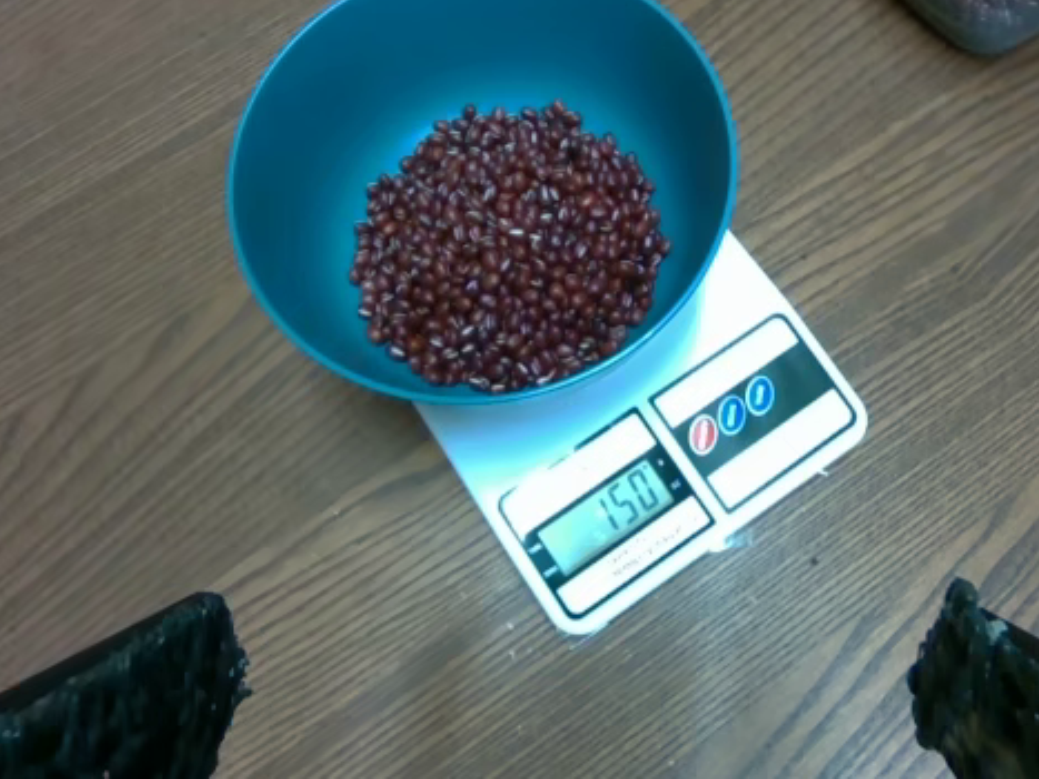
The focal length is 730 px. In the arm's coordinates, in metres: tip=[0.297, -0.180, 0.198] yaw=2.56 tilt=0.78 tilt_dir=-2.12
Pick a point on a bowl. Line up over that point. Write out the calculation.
Bowl: pixel (301, 179)
Spot straight below the gripper: (605, 626)
Gap right in the image ≈ -0.114 m
Gap up in the image ≈ 0.159 m
Image right, in the arm's axes = (cos(yaw), sin(yaw)) = (cos(2.56), sin(2.56)) = (-0.836, 0.549)
Image up, in the arm's axes = (-sin(yaw), cos(yaw)) = (-0.549, -0.836)
Move = gap right × image right + gap up × image up = -0.114 × (-0.836, 0.549) + 0.159 × (-0.549, -0.836) = (0.008, -0.196) m
New position = tip + move = (0.297, -0.180) + (0.008, -0.196) = (0.305, -0.376) m
Distance to move = √(0.008² + (-0.196)²) = 0.196 m
Lined up already (within 0.02 m)? 0.196 ≥ 0.02, so no
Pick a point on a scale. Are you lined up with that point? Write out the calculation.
Scale: pixel (770, 412)
Spot straight below the gripper: (605, 626)
Gap right in the image ≈ 0.068 m
Gap up in the image ≈ 0.084 m
Image right, in the arm's axes = (cos(yaw), sin(yaw)) = (cos(2.56), sin(2.56)) = (-0.836, 0.549)
Image up, in the arm's axes = (-sin(yaw), cos(yaw)) = (-0.549, -0.836)
Move = gap right × image right + gap up × image up = 0.068 × (-0.836, 0.549) + 0.084 × (-0.549, -0.836) = (-0.103, -0.033) m
New position = tip + move = (0.297, -0.180) + (-0.103, -0.033) = (0.194, -0.213) m
Distance to move = √((-0.103)² + (-0.033)²) = 0.108 m
Lined up (within 0.02 m)? 0.108 ≥ 0.02, so no
